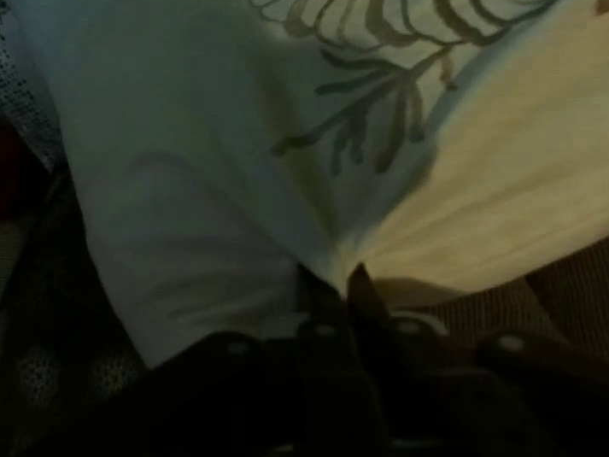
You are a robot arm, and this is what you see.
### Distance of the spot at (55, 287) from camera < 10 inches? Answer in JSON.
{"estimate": false}

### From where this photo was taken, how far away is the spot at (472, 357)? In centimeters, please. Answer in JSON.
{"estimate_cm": 12.5}

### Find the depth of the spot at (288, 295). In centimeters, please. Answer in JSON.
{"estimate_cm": 15.7}

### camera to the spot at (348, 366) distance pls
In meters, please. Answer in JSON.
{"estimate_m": 0.115}

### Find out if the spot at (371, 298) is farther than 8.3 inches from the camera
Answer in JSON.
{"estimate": false}

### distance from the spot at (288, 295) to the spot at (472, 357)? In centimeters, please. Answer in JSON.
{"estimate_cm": 4.9}

